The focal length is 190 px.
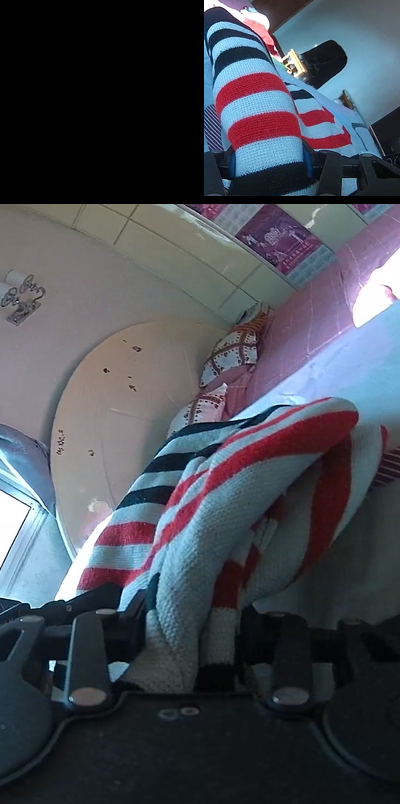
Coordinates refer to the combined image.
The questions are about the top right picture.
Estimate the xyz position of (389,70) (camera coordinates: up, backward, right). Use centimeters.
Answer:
(37.2, -247.0, 122.4)

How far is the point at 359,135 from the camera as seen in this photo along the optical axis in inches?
35.15

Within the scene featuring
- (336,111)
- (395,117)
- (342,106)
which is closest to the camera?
(336,111)

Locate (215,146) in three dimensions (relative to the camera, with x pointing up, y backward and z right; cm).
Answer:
(-5.6, -19.9, -9.6)

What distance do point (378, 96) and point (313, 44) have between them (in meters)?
1.400

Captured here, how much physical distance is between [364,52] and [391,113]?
1.012m

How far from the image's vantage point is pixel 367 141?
0.930 meters

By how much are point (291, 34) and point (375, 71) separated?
1735 millimetres

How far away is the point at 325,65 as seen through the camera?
2.815m

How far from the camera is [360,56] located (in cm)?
273.2

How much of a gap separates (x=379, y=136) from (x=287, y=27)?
259.1 centimetres

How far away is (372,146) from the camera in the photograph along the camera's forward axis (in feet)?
3.169

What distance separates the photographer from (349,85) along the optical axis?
273.1 cm

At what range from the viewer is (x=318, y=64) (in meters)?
2.847

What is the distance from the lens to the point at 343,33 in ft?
9.686

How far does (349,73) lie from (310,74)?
1.844ft

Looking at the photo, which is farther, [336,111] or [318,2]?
[318,2]

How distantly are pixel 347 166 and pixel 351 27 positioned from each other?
3.137m

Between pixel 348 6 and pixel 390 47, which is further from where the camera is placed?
pixel 348 6

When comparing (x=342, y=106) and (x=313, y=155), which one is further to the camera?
(x=342, y=106)

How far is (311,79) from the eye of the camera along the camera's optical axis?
9.394ft

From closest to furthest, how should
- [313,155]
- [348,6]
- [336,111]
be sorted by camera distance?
[313,155], [336,111], [348,6]

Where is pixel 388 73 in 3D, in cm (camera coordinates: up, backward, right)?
(32.2, -246.9, 120.7)
